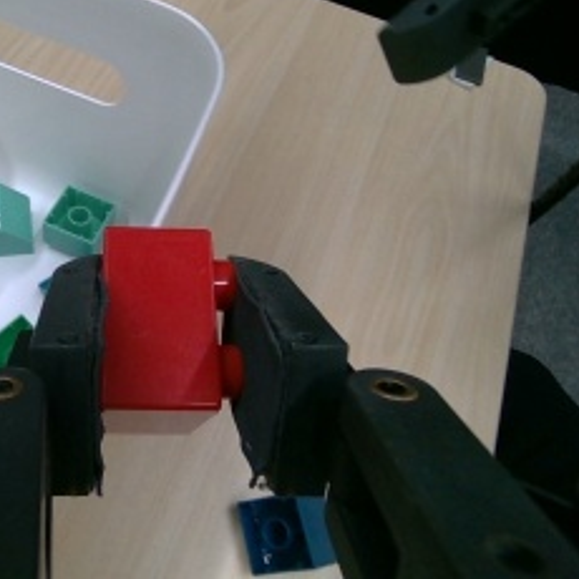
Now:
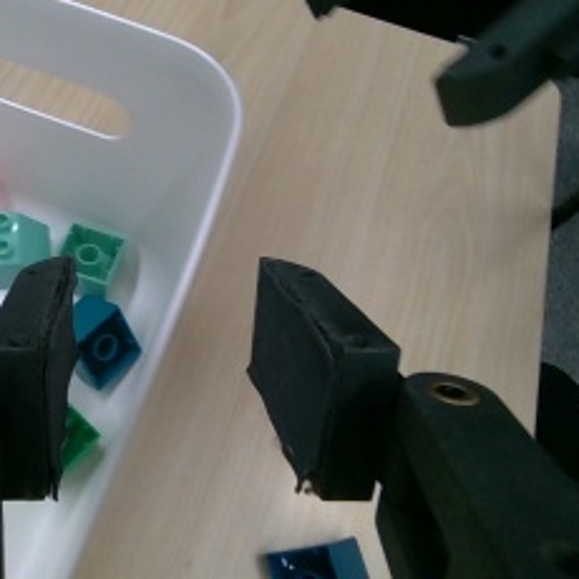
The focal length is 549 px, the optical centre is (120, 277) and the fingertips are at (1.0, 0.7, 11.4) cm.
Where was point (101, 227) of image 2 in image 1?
[94, 192]
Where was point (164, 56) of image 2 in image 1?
[158, 23]
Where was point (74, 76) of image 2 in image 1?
[75, 42]
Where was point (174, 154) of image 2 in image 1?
[162, 116]
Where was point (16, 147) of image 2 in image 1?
[18, 111]
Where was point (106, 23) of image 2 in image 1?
out of view
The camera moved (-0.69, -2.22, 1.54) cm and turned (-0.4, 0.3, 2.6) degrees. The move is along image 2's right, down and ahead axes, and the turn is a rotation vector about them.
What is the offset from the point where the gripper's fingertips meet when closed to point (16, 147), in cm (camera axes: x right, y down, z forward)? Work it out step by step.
Same point in image 1: (18, 111)
Lens distortion: small
With the camera's turn undone = (18, 111) rotated by (0.4, -0.3, -2.6) degrees = (7, 112)
Disparity in y = 112 - 147 = -35 px
Pixels from centre = 112 - 277 = -165 px
Depth = (focal length * move down - pixels from centre * move ahead) / disparity = (549 * (-2.22) - (-165) * 1.54) / (-35) = (-1218.78 - (-254.1)) / (-35) = -964.68 / (-35) = 27.6 cm
Right of the camera = (x - centre x) * depth / focal length = (16 - 120) * 27.6 / 549 = -5.2 cm
Down from the camera = (y - centre y) * depth / focal length = (147 - 277) * 27.6 / 549 = -6.5 cm
Offset = (right, down, depth) - fingertips = (-5.2, -6.5, 27.6) - (1.0, 0.7, 11.4) = (-6.2, -7.2, 16.2) cm
Between the fingers? no
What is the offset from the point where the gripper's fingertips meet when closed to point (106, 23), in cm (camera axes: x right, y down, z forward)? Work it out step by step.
Same point in image 1: out of view, so can't triangulate
Estimated depth: about 19.9 cm
Right of the camera = (x - centre x) * depth / focal length = (106 - 120) * 19.9 / 549 = -0.5 cm
Down from the camera = (y - centre y) * depth / focal length = (23 - 277) * 19.9 / 549 = -9.2 cm
Offset = (right, down, depth) - fingertips = (-0.5, -9.2, 19.9) - (1.0, 0.7, 11.4) = (-1.5, -9.9, 8.5) cm
Between the fingers? no
